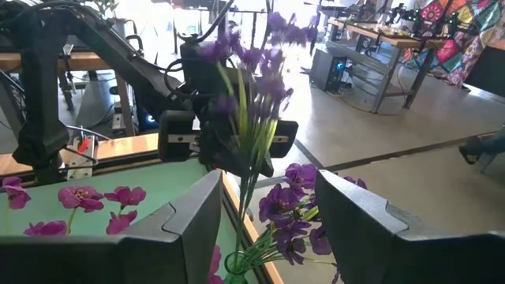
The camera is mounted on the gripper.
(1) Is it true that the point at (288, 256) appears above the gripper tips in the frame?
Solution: No.
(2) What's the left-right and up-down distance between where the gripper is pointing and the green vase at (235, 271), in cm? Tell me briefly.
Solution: 3.3 cm left and 24.2 cm down, roughly.
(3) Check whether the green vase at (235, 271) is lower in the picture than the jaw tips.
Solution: Yes.
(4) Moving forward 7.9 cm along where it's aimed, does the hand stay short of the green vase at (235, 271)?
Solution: yes
